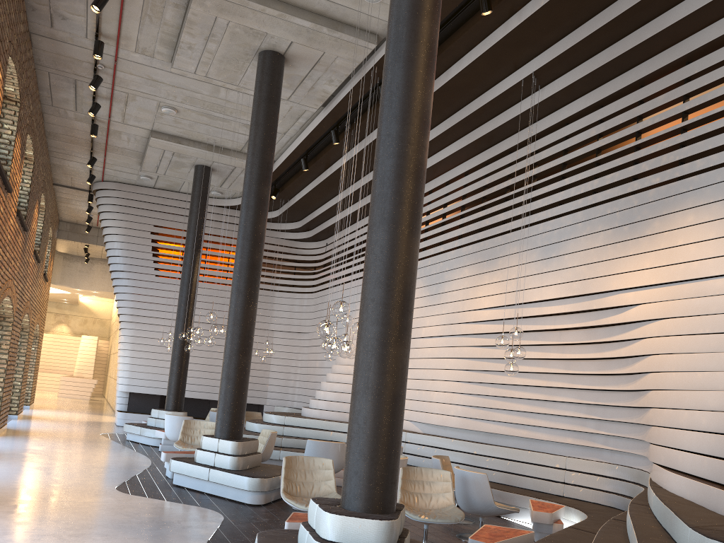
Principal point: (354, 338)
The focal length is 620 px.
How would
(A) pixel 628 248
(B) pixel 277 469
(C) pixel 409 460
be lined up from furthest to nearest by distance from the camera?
(C) pixel 409 460 → (B) pixel 277 469 → (A) pixel 628 248

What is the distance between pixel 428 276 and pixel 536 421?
344cm

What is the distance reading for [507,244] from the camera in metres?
8.81

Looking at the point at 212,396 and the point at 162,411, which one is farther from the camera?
the point at 212,396

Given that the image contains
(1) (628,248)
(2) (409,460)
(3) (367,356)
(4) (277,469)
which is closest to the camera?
(3) (367,356)

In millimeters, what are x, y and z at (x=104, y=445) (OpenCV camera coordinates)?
(-4776, 2029, 11919)

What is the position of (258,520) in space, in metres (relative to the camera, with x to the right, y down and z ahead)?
(-1.04, 1.97, 6.76)

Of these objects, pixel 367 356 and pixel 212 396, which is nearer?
pixel 367 356

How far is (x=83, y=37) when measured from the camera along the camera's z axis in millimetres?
8955

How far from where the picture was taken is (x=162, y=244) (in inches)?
633

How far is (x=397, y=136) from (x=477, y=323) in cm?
541

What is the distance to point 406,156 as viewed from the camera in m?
4.25

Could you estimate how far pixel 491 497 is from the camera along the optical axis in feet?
21.8

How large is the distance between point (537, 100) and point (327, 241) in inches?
351

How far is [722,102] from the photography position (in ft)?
27.1

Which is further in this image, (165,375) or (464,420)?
(165,375)

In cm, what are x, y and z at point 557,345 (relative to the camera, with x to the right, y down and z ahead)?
(266, 8, 818)

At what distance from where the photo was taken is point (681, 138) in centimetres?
633

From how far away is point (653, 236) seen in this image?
649cm

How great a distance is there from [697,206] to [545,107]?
110 inches

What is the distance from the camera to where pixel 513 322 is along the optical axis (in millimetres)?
8613

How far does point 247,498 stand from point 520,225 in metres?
5.11

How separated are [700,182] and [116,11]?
7.40 metres
